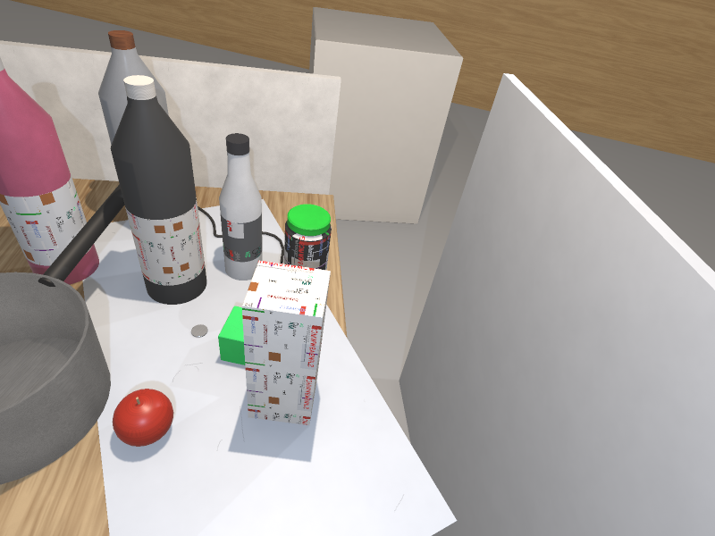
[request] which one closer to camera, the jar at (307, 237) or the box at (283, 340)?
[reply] The box
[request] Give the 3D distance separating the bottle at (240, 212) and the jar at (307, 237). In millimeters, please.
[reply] About 100 mm
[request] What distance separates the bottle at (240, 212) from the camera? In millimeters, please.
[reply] About 624 mm
